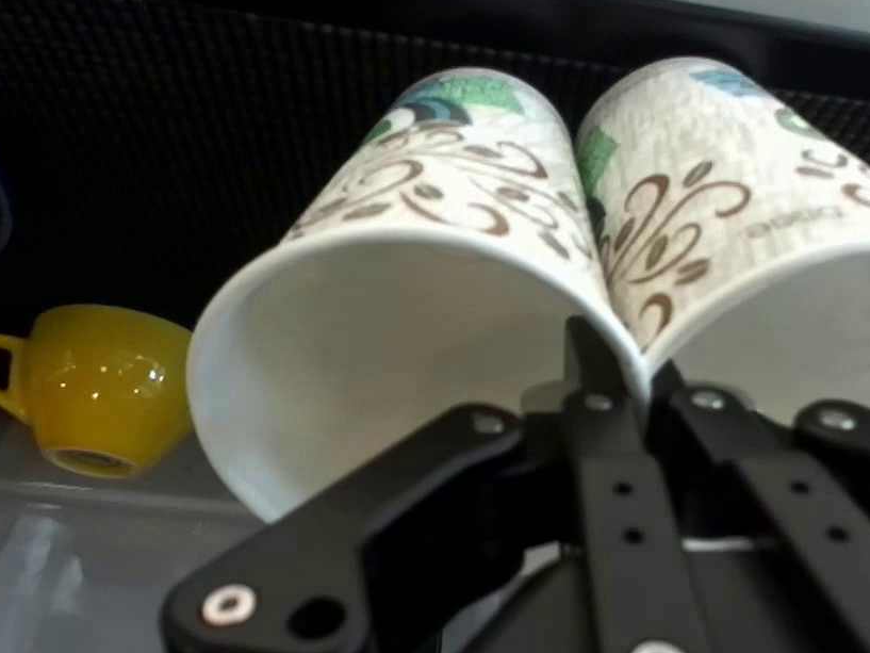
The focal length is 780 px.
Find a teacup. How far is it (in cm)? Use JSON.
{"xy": [109, 382], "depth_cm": 36.7}
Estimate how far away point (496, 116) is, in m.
0.192
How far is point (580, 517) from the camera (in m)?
0.092
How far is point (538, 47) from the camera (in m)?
0.227
